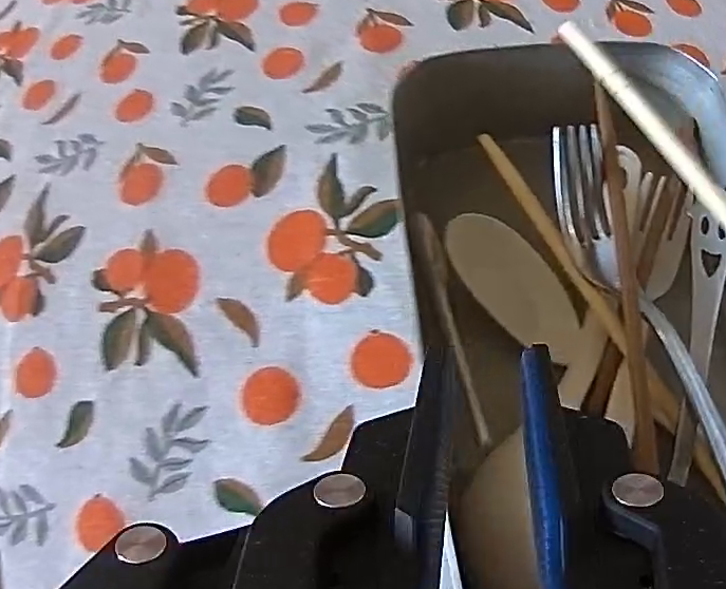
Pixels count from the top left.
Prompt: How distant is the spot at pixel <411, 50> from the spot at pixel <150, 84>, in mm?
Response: Somewhere around 133 millimeters.

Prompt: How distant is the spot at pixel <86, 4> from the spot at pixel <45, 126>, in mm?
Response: Somewhere around 99 millimeters.

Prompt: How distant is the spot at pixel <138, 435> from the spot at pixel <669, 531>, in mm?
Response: Somewhere around 197 millimeters.

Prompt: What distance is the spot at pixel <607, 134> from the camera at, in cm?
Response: It's roughly 21.4 centimeters from the lens.

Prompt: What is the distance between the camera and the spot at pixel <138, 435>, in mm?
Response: Roughly 225 millimeters from the viewpoint.

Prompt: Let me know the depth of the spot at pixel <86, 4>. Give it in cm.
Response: Around 34.5 centimeters.

